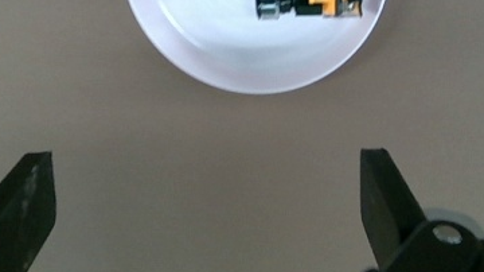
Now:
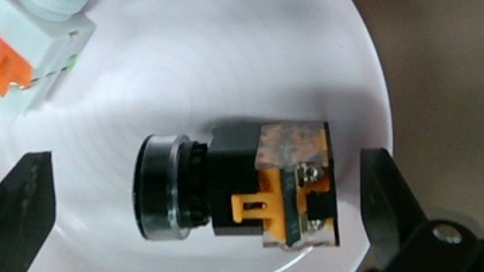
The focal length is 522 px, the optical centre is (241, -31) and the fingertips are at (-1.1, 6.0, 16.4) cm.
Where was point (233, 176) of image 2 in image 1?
out of view
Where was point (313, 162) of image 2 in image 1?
out of view
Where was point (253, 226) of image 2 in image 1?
[317, 8]
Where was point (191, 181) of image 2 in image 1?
out of view
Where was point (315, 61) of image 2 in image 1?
out of view
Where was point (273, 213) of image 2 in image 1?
out of view
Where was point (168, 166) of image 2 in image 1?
out of view
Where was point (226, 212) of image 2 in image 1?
out of view
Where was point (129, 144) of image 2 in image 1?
out of view
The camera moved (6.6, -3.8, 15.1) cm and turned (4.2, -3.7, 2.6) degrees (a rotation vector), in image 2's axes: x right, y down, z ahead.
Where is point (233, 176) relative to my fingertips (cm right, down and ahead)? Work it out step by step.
Match in image 1: out of view, so can't triangulate
Estimated depth ~ 16.8 cm
Right of the camera = (x - centre x) * depth / focal length = (233 - 241) * 16.8 / 522 = -0.3 cm
Down from the camera = (y - centre y) * depth / focal length = (176 - (-31)) * 16.8 / 522 = 6.7 cm
Offset = (right, down, depth) - fingertips = (-0.3, 6.7, 16.8) - (-1.1, 6.0, 16.4) = (0.8, 0.7, 0.4) cm
If I closed now, would that point be between the fingertips? yes
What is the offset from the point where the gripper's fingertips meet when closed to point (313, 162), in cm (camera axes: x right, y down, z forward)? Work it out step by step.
Match in image 1: out of view, so can't triangulate
Estimated depth ~ 16.4 cm
Right of the camera = (x - centre x) * depth / focal length = (313 - 241) * 16.4 / 522 = 2.3 cm
Down from the camera = (y - centre y) * depth / focal length = (162 - (-31)) * 16.4 / 522 = 6.1 cm
Offset = (right, down, depth) - fingertips = (2.3, 6.1, 16.4) - (-1.1, 6.0, 16.4) = (3.4, 0.1, 0.0) cm
If I closed now, would that point be between the fingertips? maybe
